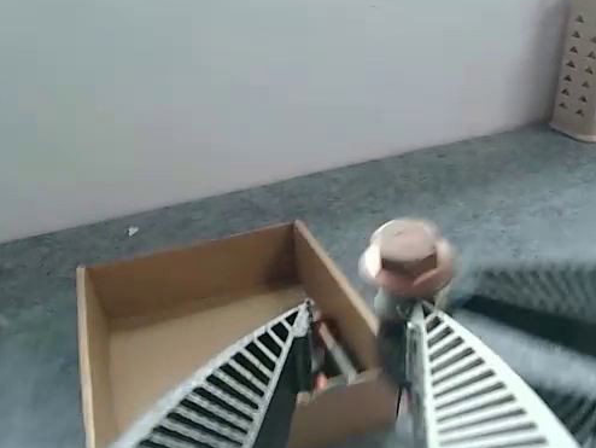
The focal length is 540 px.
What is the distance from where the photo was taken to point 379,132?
57.0 cm

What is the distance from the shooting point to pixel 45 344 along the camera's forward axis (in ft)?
1.115

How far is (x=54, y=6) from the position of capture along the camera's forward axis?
40.3 cm

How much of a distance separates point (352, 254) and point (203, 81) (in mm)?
197

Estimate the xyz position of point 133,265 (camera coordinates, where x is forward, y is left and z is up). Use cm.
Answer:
(35.8, 10.6, -2.7)

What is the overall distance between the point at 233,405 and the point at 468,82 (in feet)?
1.812

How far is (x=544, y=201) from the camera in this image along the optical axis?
1.584ft

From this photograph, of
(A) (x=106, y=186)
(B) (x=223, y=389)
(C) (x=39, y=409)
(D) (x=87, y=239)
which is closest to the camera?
(B) (x=223, y=389)

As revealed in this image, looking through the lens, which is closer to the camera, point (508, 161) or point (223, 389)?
point (223, 389)

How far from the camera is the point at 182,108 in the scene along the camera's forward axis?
0.477 metres

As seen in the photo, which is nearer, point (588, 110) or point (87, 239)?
point (87, 239)

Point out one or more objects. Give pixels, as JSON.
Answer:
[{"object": "bolt", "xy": [405, 256]}]

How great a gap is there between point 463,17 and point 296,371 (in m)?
0.504

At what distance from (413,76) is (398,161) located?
0.288 feet

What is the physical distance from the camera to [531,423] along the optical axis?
83mm

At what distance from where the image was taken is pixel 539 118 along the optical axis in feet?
2.123

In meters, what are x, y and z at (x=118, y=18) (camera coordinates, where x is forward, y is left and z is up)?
(0.422, 0.134, 0.153)

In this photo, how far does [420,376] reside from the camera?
0.322 feet
